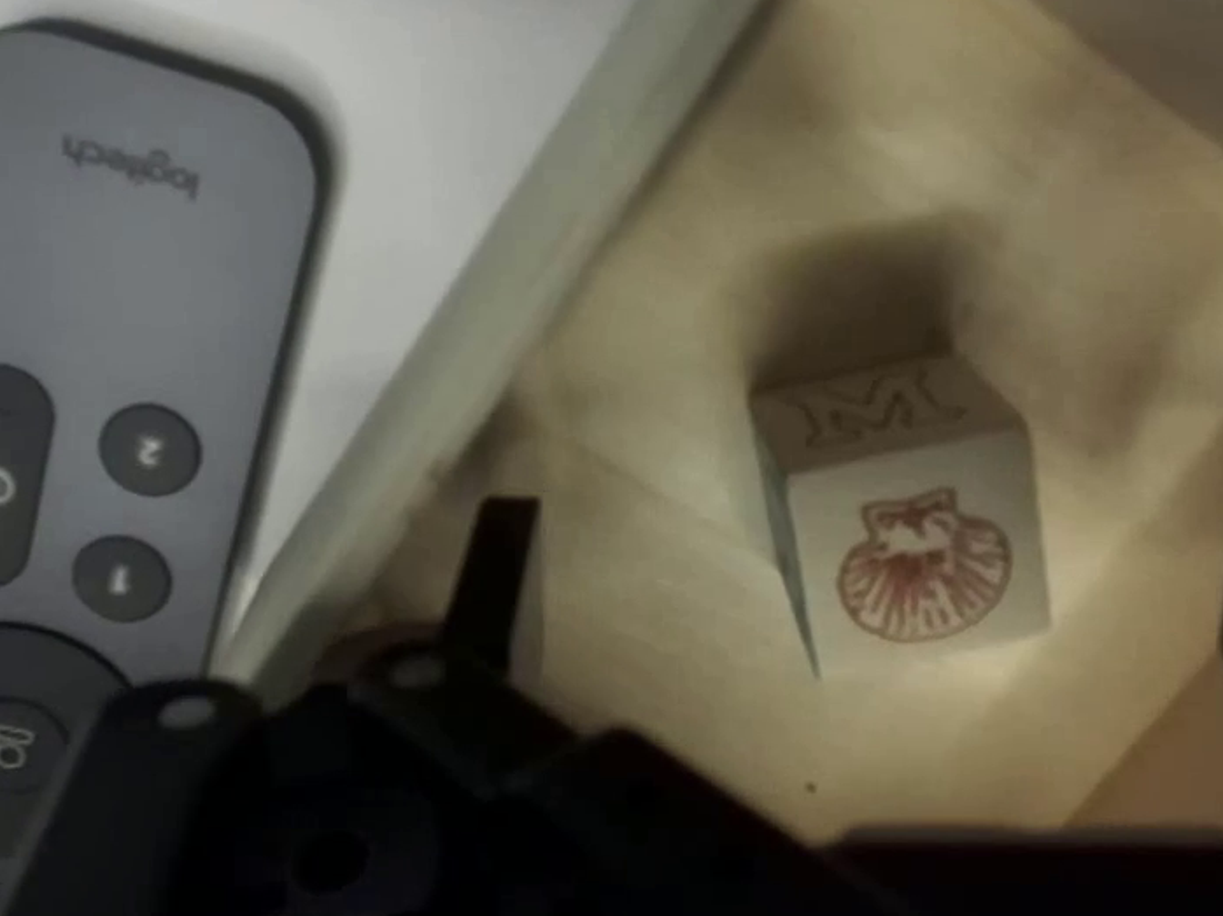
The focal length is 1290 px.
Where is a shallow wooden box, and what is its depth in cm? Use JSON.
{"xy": [1067, 151], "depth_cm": 17.2}
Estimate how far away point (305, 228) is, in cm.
16.4
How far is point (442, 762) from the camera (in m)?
0.103
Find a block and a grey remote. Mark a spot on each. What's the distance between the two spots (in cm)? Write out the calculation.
Block: pixel (896, 443), depth ≈ 15.4 cm
Grey remote: pixel (125, 181), depth ≈ 16.0 cm
Difference in the image plane ≈ 10.0 cm
Depth difference = 16.0 - 15.4 = 0.6 cm
Distance = √(difference in the image plane² + depth difference²) = √(10.0² + 0.6²) = 10.0 cm
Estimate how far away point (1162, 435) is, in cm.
18.7
